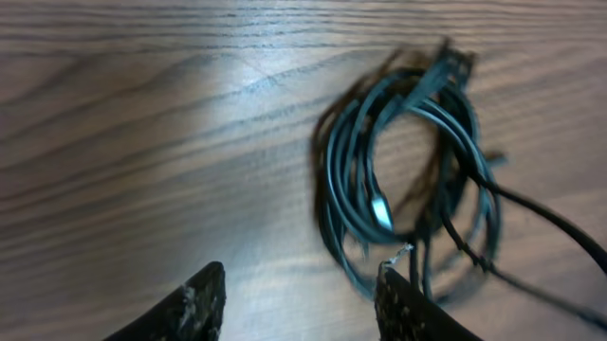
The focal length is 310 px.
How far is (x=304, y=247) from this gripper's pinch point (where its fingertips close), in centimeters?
9.8

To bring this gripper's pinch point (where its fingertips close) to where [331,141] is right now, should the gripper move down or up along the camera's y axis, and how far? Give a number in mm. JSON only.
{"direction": "up", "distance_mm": 49}

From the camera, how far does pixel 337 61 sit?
169 millimetres

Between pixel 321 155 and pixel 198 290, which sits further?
pixel 321 155

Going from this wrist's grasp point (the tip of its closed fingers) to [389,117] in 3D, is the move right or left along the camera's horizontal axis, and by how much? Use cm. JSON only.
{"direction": "right", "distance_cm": 4.5}

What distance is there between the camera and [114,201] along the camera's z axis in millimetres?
152

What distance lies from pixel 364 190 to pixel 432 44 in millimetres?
97

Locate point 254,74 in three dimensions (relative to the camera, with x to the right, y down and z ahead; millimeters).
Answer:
(-26, -50, 157)

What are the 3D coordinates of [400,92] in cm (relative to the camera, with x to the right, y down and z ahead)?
(5.1, -4.2, 16.4)

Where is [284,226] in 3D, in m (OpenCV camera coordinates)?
(-0.012, 0.033, 0.184)

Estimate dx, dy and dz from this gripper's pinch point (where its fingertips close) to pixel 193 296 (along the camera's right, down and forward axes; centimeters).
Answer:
(-2.4, -0.5, -2.6)

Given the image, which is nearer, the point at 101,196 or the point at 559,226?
the point at 101,196

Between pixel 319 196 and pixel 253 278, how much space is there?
0.064 m

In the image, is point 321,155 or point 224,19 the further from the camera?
point 321,155

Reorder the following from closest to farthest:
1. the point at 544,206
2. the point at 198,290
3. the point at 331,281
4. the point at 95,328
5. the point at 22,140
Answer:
the point at 198,290
the point at 22,140
the point at 95,328
the point at 331,281
the point at 544,206

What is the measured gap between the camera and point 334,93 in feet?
0.566

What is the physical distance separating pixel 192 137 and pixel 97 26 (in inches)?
2.42

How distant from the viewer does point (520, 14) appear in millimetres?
197

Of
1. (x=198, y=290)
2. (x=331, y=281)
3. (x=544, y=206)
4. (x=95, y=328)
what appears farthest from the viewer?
(x=544, y=206)

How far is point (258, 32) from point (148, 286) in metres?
0.148

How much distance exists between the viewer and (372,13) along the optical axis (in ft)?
0.550

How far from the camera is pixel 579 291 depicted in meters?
0.300

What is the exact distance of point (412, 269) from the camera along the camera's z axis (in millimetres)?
208

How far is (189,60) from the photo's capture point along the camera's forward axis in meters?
0.146

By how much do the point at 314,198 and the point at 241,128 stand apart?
60mm

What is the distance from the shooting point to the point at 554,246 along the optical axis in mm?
270

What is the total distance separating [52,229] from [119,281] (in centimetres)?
4.2
